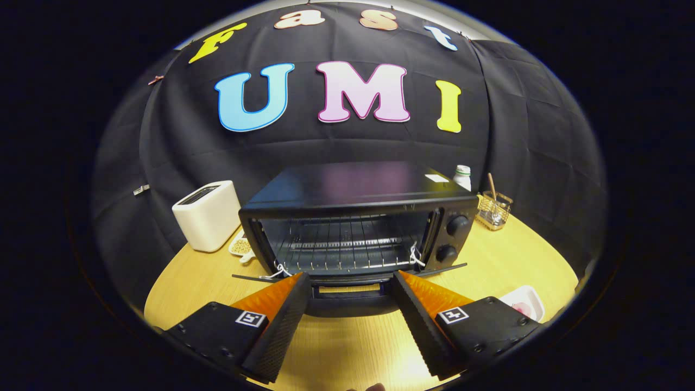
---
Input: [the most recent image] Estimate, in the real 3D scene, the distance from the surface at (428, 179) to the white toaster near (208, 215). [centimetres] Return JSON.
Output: {"result_cm": 48.1}
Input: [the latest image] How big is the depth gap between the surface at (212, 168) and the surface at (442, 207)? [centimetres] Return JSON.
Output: {"result_cm": 35.9}
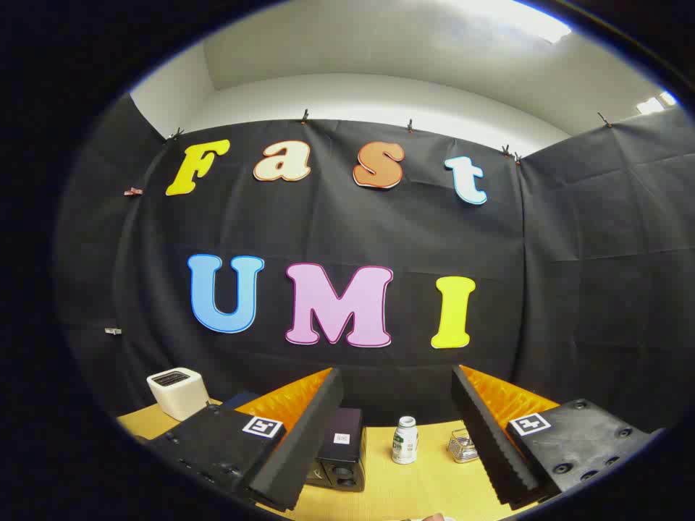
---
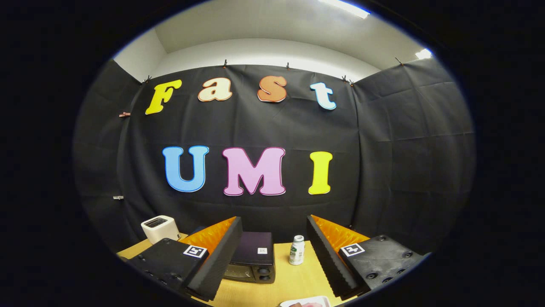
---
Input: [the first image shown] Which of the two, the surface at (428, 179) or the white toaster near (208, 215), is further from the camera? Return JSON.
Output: {"result": "white toaster near (208, 215)"}
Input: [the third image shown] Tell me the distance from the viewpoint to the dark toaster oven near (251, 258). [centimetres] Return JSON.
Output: {"result_cm": 31.5}
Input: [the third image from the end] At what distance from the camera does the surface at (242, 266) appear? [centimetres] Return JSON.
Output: {"result_cm": 30.8}
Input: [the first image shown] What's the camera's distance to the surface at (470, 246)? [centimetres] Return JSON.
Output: {"result_cm": 33.5}
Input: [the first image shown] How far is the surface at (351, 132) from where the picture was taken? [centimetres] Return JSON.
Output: {"result_cm": 62.4}
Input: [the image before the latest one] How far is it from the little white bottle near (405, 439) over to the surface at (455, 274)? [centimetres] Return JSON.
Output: {"result_cm": 66.2}
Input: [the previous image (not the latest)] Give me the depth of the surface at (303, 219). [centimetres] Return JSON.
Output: {"result_cm": 85.0}
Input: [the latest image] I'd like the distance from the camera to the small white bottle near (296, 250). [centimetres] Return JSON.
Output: {"result_cm": 41.6}
